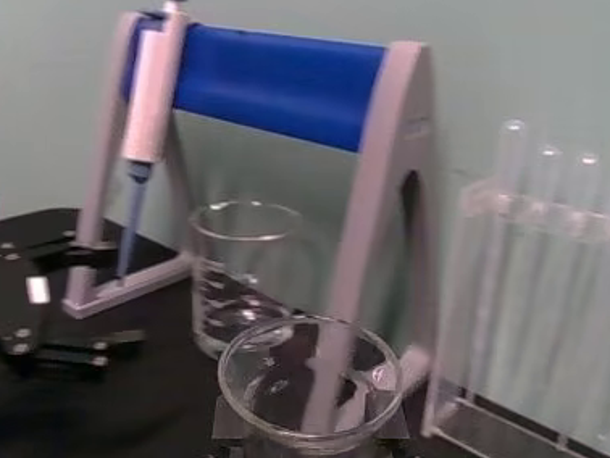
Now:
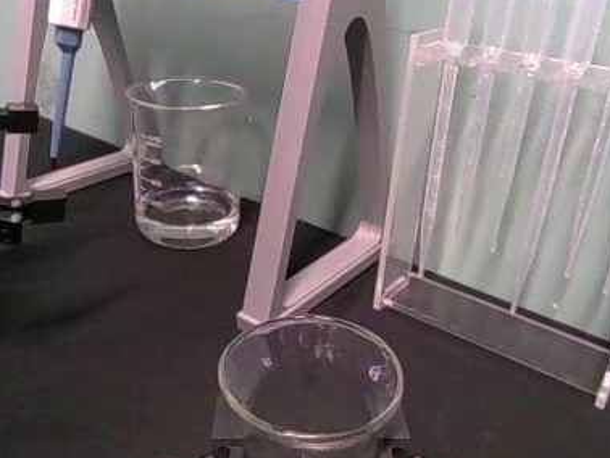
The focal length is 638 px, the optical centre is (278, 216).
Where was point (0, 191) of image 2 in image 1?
[68, 299]
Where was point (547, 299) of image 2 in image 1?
[595, 431]
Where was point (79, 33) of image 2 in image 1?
[151, 165]
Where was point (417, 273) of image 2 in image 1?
[466, 399]
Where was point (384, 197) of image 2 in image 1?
[434, 326]
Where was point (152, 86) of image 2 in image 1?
[213, 208]
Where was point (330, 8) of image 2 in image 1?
[387, 163]
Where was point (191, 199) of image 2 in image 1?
[246, 313]
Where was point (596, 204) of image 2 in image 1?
out of view
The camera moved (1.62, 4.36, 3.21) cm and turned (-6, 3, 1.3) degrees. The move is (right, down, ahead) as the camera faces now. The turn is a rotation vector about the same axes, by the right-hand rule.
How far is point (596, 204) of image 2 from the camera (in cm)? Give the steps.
Match in image 1: out of view, so can't triangulate
Depth ≈ 39.8 cm
